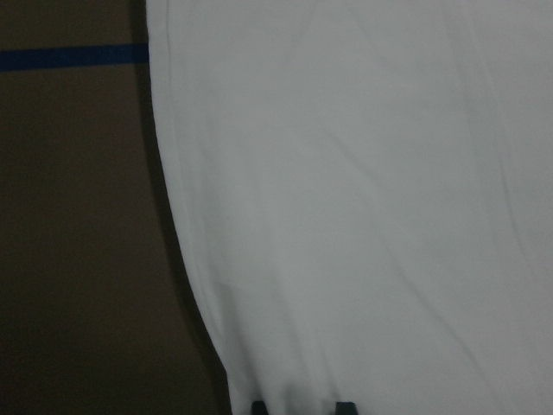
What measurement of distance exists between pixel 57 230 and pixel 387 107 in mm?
167

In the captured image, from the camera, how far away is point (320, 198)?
19.0 cm

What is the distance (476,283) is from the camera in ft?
0.643

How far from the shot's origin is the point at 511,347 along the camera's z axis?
192mm

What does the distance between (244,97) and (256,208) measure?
0.056m

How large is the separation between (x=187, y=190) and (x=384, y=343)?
0.112 meters

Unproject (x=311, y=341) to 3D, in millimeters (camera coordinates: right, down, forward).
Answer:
(15, 57, 172)

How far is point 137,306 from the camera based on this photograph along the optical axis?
166 millimetres

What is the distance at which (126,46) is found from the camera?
193 mm

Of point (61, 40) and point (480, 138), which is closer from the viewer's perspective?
point (61, 40)

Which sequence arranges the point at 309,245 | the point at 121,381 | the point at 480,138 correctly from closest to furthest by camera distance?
1. the point at 121,381
2. the point at 309,245
3. the point at 480,138

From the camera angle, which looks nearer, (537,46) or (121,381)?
(121,381)

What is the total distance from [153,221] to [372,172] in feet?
0.350

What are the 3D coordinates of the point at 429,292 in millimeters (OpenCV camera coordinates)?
(72, 39, 190)

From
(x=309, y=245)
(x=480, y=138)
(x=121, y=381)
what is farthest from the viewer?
(x=480, y=138)

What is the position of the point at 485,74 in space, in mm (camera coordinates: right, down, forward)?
(117, -76, 225)

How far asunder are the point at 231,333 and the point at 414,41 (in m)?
0.180

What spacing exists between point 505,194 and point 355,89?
96mm

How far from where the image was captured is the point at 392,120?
20.8cm

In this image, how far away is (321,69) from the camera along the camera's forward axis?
207 mm

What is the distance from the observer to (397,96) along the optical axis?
0.213 m

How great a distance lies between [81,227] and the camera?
0.560 feet
